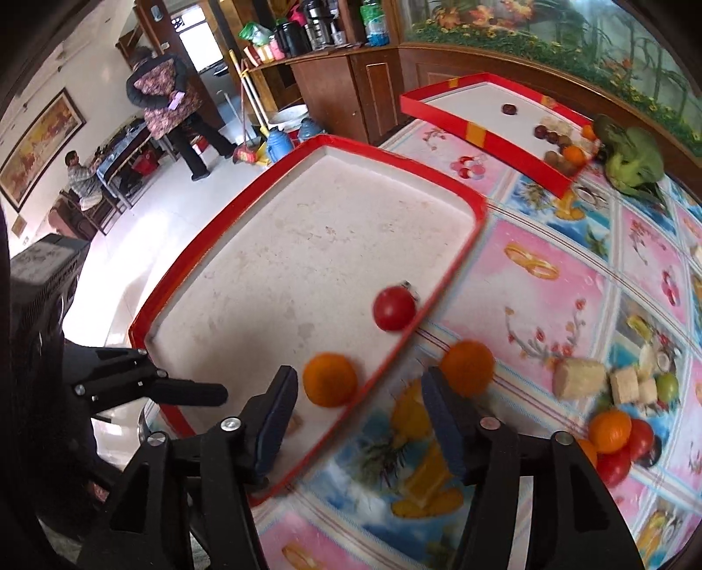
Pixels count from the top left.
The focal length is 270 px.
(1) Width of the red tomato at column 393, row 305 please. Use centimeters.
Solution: about 2.9 centimeters
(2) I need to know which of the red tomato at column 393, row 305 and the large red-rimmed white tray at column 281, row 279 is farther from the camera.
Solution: the large red-rimmed white tray
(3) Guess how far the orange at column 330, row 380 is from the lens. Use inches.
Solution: about 6.1 inches
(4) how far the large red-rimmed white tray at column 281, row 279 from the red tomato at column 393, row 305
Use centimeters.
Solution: about 10.1 centimeters
